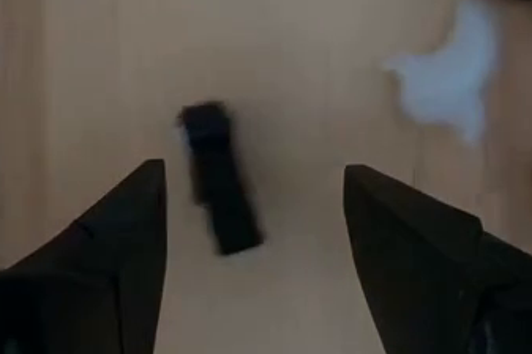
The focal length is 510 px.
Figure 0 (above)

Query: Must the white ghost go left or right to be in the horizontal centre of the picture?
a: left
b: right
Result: a: left
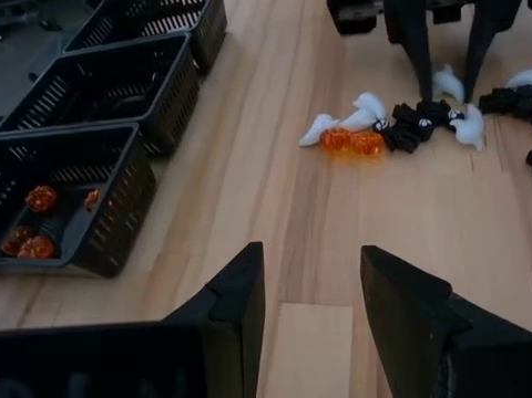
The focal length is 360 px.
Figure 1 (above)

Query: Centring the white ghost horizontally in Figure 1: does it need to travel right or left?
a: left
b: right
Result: a: left
